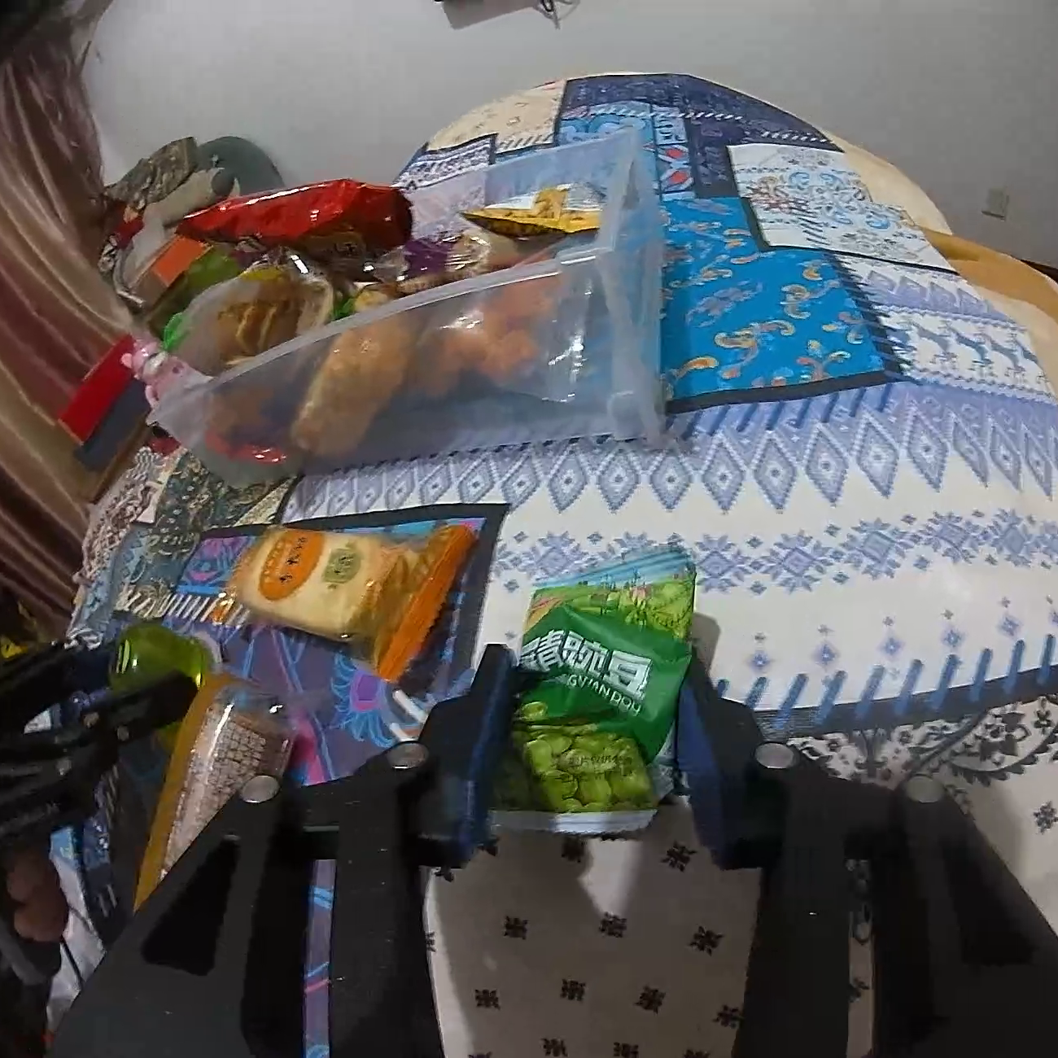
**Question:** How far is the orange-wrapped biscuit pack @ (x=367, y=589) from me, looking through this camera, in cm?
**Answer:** 13.6

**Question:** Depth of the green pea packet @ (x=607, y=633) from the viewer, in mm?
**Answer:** 106

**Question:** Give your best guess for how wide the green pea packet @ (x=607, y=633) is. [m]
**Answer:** 0.031

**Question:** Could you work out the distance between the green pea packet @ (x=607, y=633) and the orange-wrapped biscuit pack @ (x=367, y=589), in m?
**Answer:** 0.074

